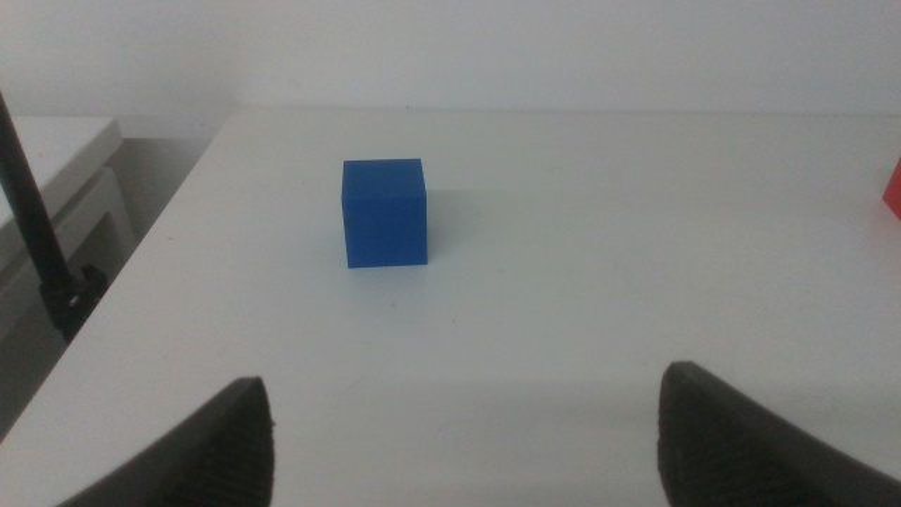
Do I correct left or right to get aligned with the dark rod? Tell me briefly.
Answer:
Looks like left.
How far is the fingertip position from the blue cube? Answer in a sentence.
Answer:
It's 0.27 metres.
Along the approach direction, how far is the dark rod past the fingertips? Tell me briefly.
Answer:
Close to 0.31 metres.
